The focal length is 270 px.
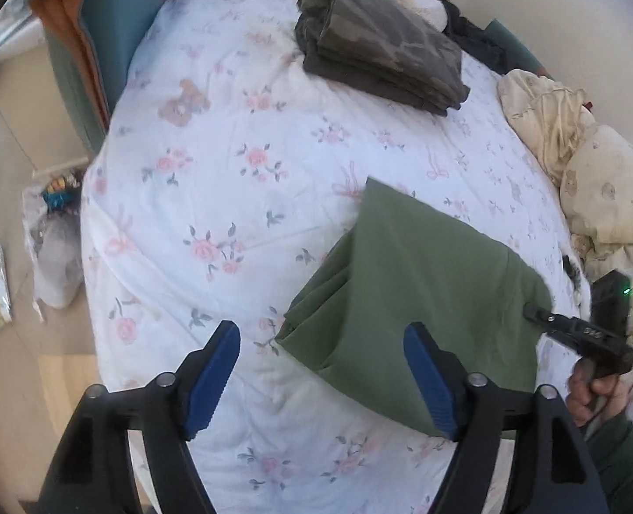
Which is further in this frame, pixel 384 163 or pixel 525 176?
pixel 525 176

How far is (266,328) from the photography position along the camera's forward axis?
208 mm

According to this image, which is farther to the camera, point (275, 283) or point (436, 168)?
point (436, 168)

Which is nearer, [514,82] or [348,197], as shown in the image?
[348,197]

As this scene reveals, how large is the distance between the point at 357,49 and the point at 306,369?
1.188 ft

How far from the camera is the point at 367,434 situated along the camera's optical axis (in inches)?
8.01

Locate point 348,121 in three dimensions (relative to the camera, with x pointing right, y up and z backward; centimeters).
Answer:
(4.2, 17.9, -32.3)

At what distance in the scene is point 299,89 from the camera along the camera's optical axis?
30.3 cm

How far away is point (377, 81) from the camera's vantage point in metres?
0.329

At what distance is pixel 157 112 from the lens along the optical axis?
0.733 feet

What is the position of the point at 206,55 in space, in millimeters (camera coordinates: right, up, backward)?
(-144, 260, -255)

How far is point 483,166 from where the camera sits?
409 millimetres

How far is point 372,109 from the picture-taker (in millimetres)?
345

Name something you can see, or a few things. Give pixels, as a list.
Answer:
- green light (625, 291)

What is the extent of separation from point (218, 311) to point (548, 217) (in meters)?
0.704

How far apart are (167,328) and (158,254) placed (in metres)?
0.061

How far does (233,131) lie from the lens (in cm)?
25.8

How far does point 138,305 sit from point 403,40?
44.2cm
